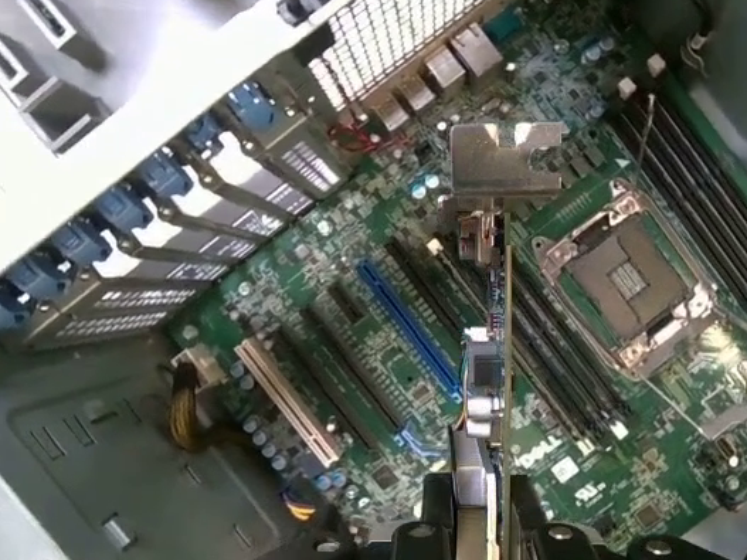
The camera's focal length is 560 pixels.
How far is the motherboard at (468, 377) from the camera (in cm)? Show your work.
Actual size ≈ 30.4 cm
Edge pixels: (321, 494), (738, 164)
Size in pixels = √((738 − 321)² + (494 − 164)²) = 532 px
Distance from the camera = focal length × actual size / size in pixels = 560 × 30.4 / 532 = 32.0 cm
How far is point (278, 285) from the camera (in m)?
0.323
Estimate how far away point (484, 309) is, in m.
0.318
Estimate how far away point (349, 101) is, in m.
0.272
